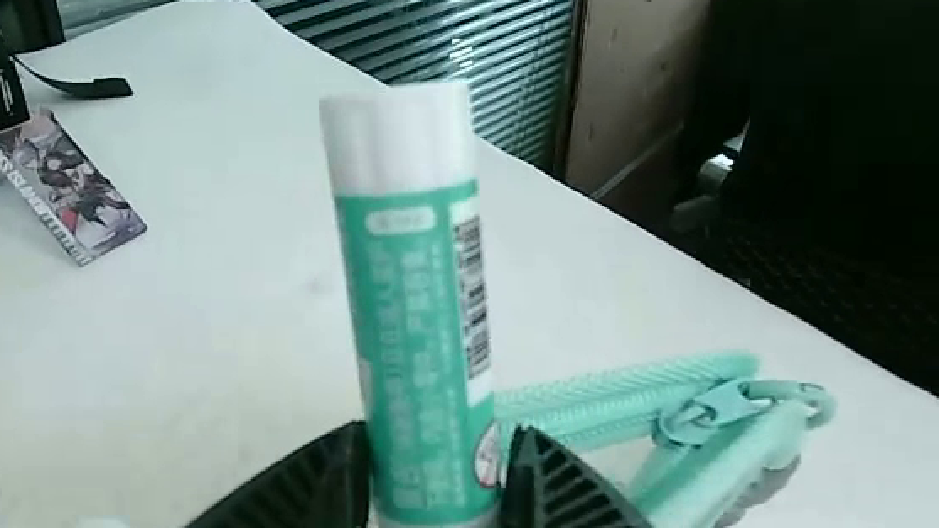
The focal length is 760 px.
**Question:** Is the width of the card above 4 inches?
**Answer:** no

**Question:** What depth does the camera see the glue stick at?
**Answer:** 4.7 inches

